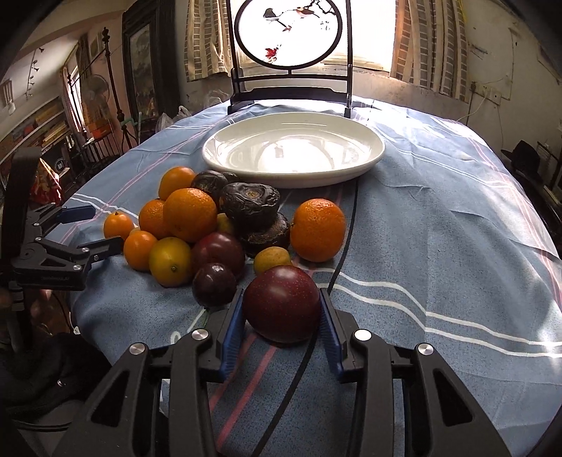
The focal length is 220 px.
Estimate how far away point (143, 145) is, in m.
0.419
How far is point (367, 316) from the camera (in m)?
0.117
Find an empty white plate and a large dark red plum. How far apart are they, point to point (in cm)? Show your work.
Empty white plate: pixel (293, 151), depth ~ 29.8 cm
Large dark red plum: pixel (281, 306), depth ~ 10.2 cm
Gap in the image plane ~ 16.1 cm
Depth gap = 29.8 - 10.2 = 19.6 cm
Total distance = sqrt(gap in the image plane**2 + depth gap**2) = sqrt(16.1**2 + 19.6**2) = 25.4 cm
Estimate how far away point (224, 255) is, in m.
0.134
